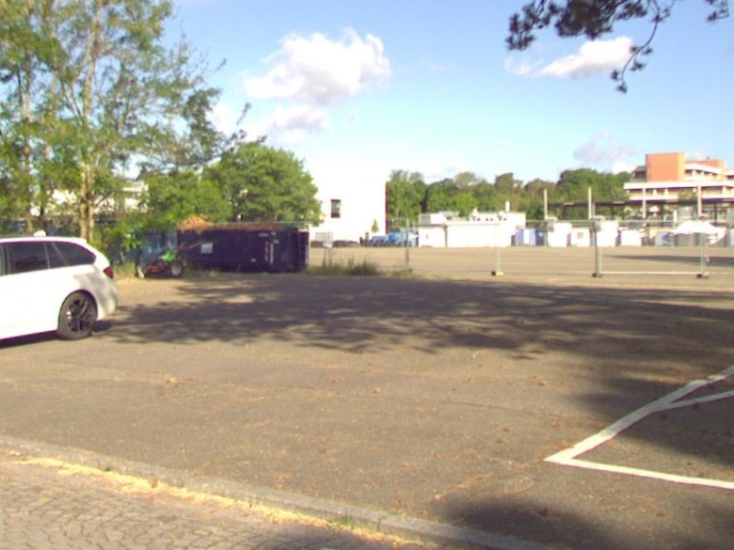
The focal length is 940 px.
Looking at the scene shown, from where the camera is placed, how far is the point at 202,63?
2652 cm

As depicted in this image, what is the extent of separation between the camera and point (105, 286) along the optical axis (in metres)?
13.1

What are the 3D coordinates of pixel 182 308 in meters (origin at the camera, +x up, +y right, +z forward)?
(-0.61, -3.50, 17.46)

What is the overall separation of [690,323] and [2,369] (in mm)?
9376

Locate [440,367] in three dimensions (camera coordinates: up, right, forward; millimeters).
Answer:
(-951, 760, 10306)

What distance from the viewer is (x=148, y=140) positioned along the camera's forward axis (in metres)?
23.7

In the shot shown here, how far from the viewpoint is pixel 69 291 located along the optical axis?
12391 mm

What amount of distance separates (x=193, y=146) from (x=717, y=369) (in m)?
15.7

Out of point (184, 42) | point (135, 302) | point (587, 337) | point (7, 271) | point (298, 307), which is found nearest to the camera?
point (7, 271)

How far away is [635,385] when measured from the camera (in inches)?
360

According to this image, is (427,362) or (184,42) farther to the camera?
(184,42)

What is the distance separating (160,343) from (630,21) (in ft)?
23.4

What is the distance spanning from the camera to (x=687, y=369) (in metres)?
10.0

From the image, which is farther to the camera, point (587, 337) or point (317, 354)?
point (587, 337)

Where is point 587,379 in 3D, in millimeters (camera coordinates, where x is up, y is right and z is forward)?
(-988, 2143, 9599)

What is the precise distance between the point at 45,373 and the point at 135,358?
133 centimetres

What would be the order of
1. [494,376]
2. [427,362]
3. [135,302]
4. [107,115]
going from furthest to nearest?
[107,115] > [135,302] > [427,362] > [494,376]

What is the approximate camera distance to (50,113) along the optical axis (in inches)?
911

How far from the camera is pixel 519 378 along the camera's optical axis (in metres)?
9.74

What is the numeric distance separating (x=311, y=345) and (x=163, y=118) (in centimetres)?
1658

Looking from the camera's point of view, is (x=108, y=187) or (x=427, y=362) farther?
(x=108, y=187)

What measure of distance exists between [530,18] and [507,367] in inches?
154

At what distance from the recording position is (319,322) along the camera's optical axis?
14.8 metres
